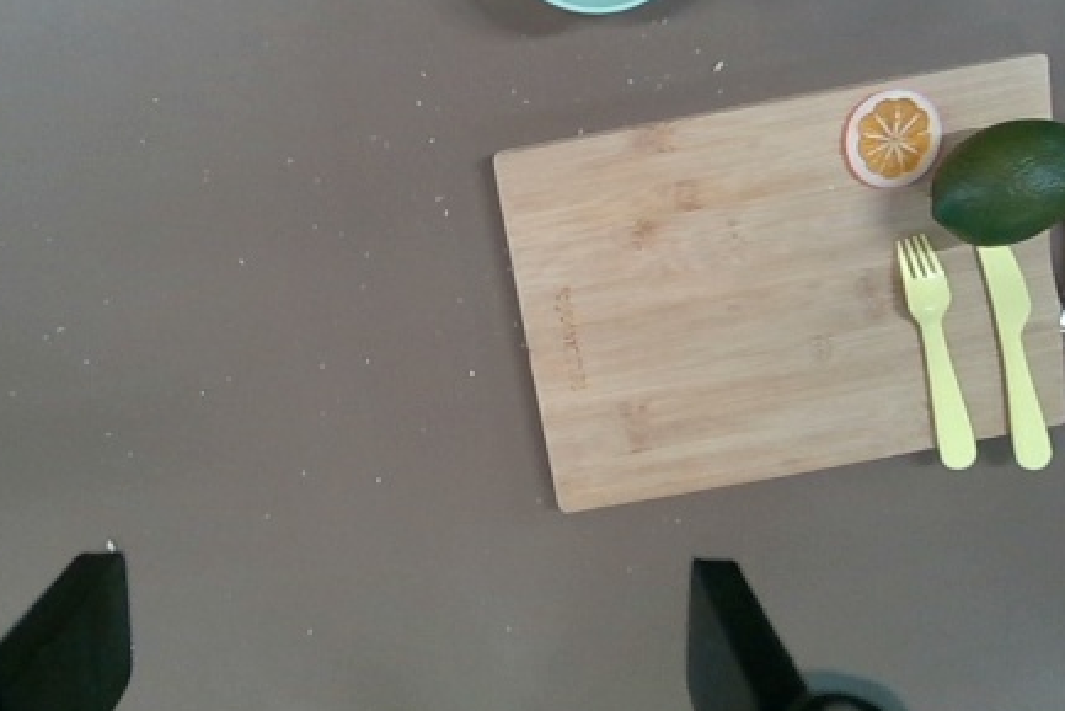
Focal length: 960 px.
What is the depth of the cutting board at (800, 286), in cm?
61.8
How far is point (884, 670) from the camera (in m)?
0.65
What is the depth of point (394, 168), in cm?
57.9
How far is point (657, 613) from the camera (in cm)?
64.5
